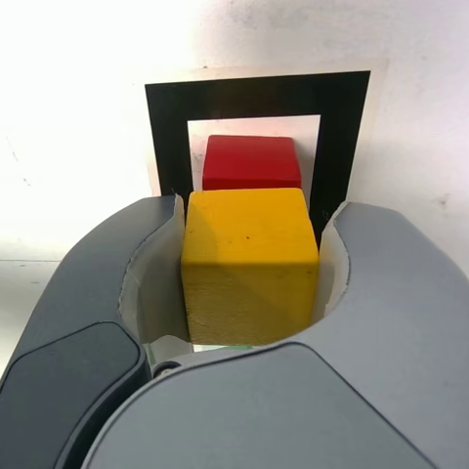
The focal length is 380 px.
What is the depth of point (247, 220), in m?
0.12
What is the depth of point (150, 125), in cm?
18.6
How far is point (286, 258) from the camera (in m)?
0.11
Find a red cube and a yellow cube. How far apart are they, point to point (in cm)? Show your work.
Red cube: pixel (251, 162), depth ≈ 16.4 cm
Yellow cube: pixel (249, 264), depth ≈ 10.8 cm
Difference across the image ≈ 4.1 cm
Depth difference = 16.4 - 10.8 = 5.6 cm
Distance = √(difference across the image² + depth difference²) = √(4.1² + 5.6²) = 6.9 cm
